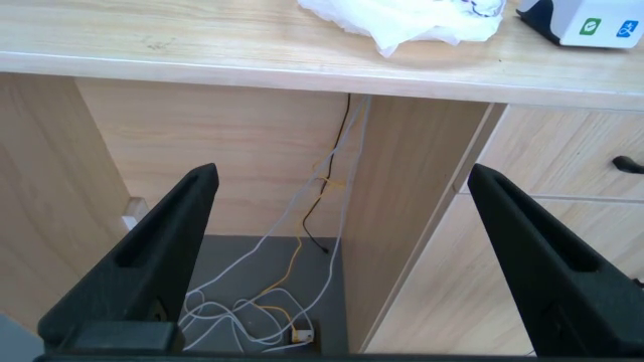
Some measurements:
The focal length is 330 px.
> Estimate the distance between the camera and pixel (302, 44). Use m. Just the number.
0.329
> I want to know how far pixel (320, 346) is from the camera. Use m. Just the number.
1.059
> Pixel (277, 65) further away than pixel (629, 127)?
No.
